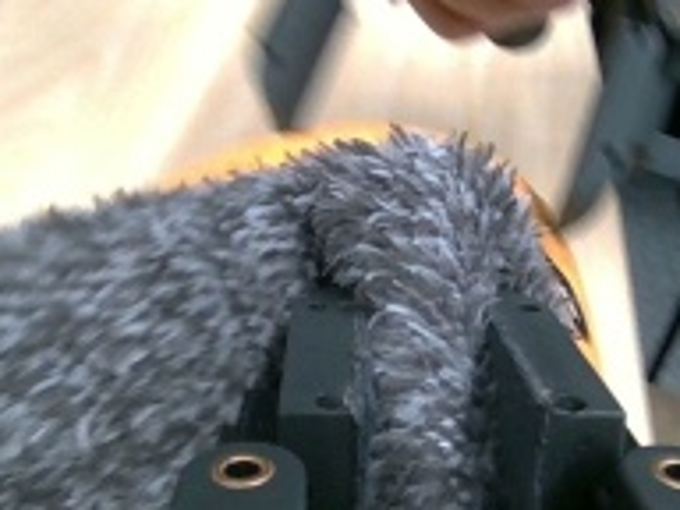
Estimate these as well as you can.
- Please tell me the depth of the spot at x=458, y=448 as seen from the camera.
- The depth of the spot at x=458, y=448 is 0.084 m.
- Which of the spot at x=419, y=483 or the spot at x=664, y=175 is the shorter distance from the camera?
- Of the spot at x=419, y=483 and the spot at x=664, y=175, the camera is closer to the spot at x=419, y=483.
- In this picture, how far from the camera is the spot at x=217, y=501?
- The scene depth at the spot at x=217, y=501 is 0.065 m.
- Work out how far the spot at x=458, y=448 is from the spot at x=419, y=483.
- The direct distance between the spot at x=458, y=448 and the spot at x=419, y=483 works out to 0.006 m.
- Depth to the spot at x=302, y=398, please.
- Along the camera's viewing axis, the spot at x=302, y=398 is 0.076 m out.
- What is the depth value of the spot at x=157, y=359?
- Measured from the camera, the spot at x=157, y=359 is 0.092 m away.
- In this picture, how far from the camera is the spot at x=40, y=76?
- From where the picture was taken, the spot at x=40, y=76 is about 0.319 m away.
